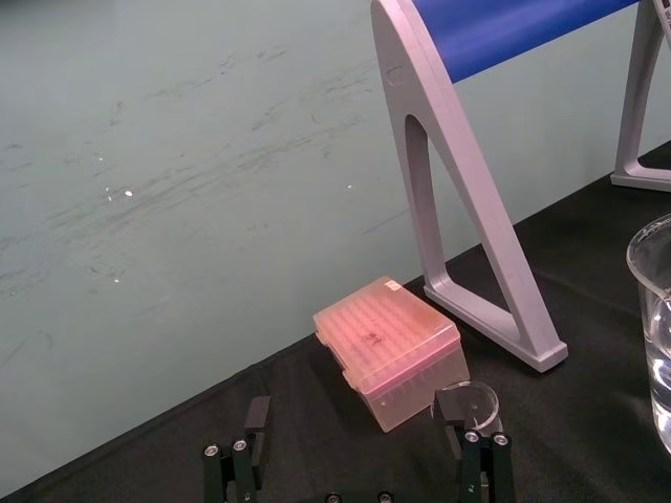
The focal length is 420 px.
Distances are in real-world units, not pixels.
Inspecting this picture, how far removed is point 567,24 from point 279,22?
446 mm

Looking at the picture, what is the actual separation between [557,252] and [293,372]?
26.6 centimetres

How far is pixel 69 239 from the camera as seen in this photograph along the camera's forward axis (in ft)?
1.956

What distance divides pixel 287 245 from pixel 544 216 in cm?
40.0

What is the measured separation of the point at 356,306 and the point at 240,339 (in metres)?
0.429

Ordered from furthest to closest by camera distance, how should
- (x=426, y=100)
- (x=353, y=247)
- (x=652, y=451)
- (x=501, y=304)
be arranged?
(x=353, y=247)
(x=501, y=304)
(x=426, y=100)
(x=652, y=451)

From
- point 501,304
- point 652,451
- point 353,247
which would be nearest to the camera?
point 652,451

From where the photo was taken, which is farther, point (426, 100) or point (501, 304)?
point (501, 304)

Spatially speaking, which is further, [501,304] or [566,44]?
[566,44]

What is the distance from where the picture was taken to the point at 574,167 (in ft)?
2.689

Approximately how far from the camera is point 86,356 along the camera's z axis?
0.654 meters

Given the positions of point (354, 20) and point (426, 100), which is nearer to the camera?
point (426, 100)

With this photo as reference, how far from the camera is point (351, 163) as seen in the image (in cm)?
68.9

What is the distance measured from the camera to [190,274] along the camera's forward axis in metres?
0.661

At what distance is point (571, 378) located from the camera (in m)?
0.254

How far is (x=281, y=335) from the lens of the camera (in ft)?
2.413

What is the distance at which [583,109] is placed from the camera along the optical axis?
0.782 meters

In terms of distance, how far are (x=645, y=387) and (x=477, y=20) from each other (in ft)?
0.792

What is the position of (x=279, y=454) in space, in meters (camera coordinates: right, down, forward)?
(-0.044, 0.149, 0.303)

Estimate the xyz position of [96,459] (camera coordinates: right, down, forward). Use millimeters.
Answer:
(-226, 194, 384)

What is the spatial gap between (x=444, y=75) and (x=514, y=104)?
0.564 m

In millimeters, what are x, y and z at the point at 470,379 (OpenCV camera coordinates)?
(91, 89, 287)

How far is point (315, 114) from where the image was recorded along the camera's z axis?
0.652 m
